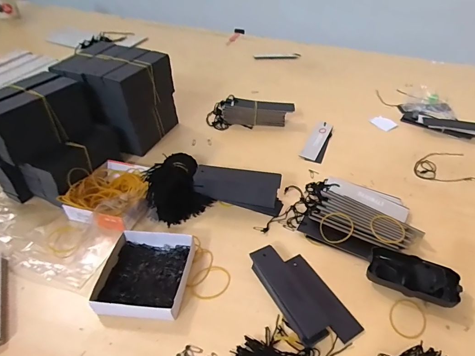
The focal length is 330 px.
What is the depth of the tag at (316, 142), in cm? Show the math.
Edges: (327, 122), (308, 160)
True size ≈ 8.6 cm
Size in pixels = √((327 - 308)² + (160 - 122)²) = 42 px
Depth = focal length · true size / size in pixels = 330 · 8.6 / 42 = 67.6 cm
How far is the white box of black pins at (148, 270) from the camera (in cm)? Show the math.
Edges: (95, 282), (186, 282)
True size ≈ 11.5 cm
Size in pixels = 186 - 95 = 91 px
Depth = focal length · true size / size in pixels = 330 · 11.5 / 91 = 41.7 cm
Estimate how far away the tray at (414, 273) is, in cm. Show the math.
Edges: (369, 263), (462, 291)
True size ≈ 12.4 cm
Size in pixels = √((462 - 369)² + (291 - 263)²) = 97 px
Depth = focal length · true size / size in pixels = 330 · 12.4 / 97 = 42.2 cm
